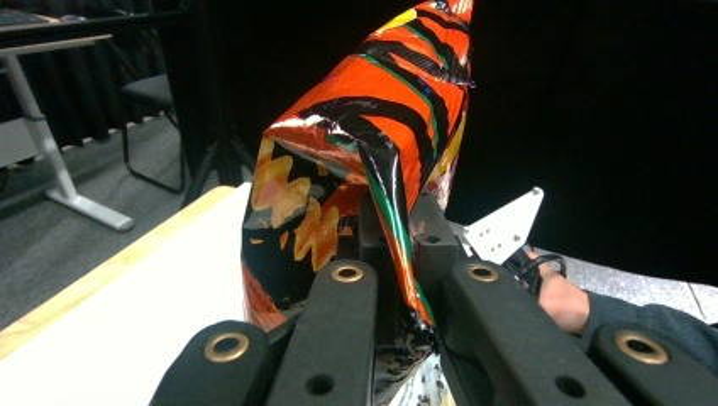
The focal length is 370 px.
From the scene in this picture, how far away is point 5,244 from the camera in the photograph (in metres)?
1.38

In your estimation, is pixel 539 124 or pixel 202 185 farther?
pixel 202 185

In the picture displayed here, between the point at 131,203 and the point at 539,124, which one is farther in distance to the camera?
the point at 131,203

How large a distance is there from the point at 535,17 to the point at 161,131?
2.13 metres

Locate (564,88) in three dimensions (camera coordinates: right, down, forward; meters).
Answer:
(0.587, -0.328, 1.043)

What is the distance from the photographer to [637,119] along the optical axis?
103.4 centimetres

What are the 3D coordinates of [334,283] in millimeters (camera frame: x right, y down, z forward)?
(-5, 16, 72)

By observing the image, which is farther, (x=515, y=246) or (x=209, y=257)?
(x=209, y=257)

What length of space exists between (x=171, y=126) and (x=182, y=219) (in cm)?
201.8

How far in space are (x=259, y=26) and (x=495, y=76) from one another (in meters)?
0.83

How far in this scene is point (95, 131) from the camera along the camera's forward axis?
208.2 centimetres

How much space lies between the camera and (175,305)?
44.4 cm

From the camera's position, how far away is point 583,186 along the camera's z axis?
117.6 cm

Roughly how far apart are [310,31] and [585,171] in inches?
39.92

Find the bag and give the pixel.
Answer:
(364, 127)

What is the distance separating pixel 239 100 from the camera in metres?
1.50

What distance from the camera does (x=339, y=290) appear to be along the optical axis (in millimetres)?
70

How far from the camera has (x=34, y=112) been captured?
1.38m
